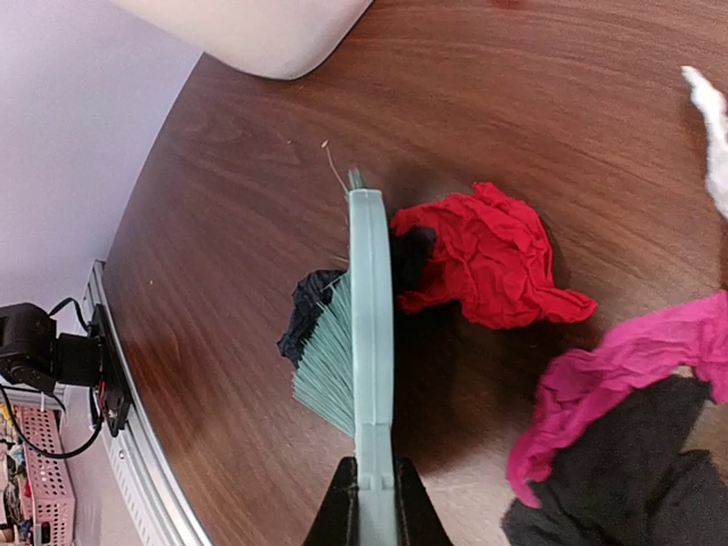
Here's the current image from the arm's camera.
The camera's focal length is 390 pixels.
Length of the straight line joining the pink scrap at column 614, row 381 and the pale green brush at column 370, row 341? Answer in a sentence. The Euclidean distance from the pink scrap at column 614, row 381 to the pale green brush at column 370, row 341 measures 8.7 cm.
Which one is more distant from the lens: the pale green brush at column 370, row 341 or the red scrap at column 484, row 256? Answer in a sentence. Checking the pale green brush at column 370, row 341 against the red scrap at column 484, row 256, the farther from the camera turns out to be the red scrap.
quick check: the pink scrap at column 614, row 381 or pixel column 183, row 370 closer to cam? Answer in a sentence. Of the two, the pink scrap at column 614, row 381 and pixel column 183, row 370, the one nearest the camera is the pink scrap at column 614, row 381.
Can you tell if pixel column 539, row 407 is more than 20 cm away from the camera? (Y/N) N
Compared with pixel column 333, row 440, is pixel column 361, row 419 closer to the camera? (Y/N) Y
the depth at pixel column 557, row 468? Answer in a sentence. Relative to the camera, pixel column 557, row 468 sits at a depth of 11.3 cm.
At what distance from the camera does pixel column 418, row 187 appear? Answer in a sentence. The distance between the camera and pixel column 418, row 187 comes out to 18.7 cm.
